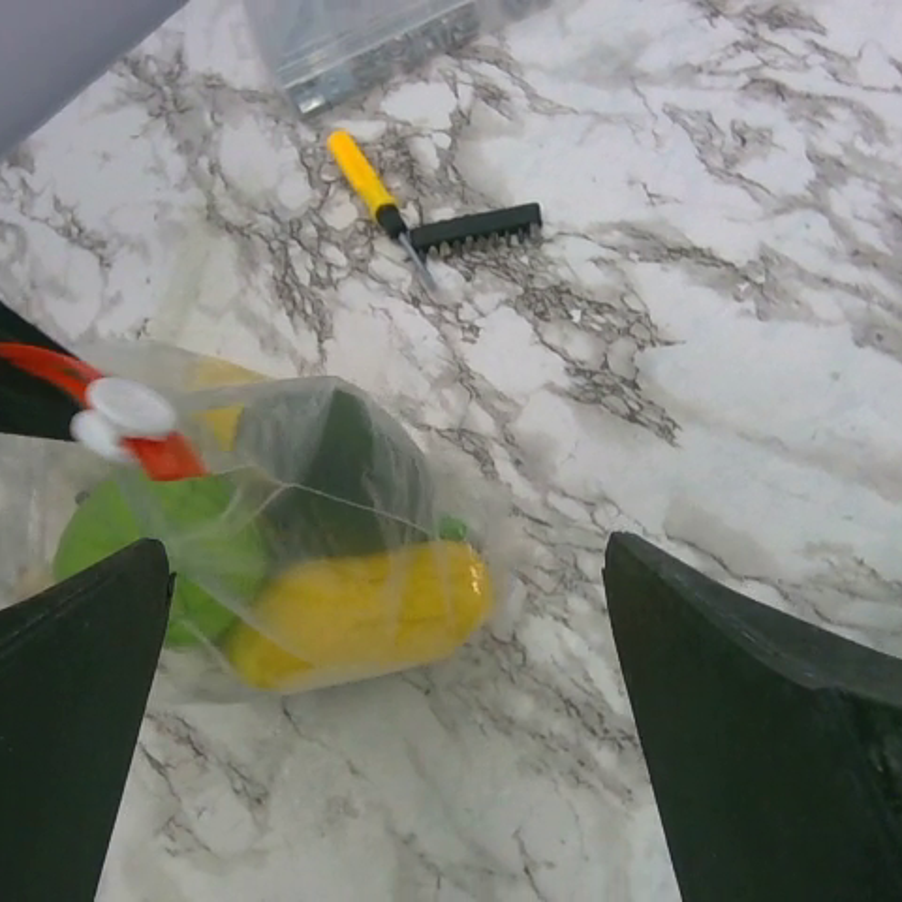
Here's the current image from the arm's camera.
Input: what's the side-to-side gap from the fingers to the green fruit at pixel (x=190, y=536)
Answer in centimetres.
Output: Left: 7 cm
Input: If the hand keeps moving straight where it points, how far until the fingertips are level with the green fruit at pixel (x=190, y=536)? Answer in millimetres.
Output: Roughly 58 mm
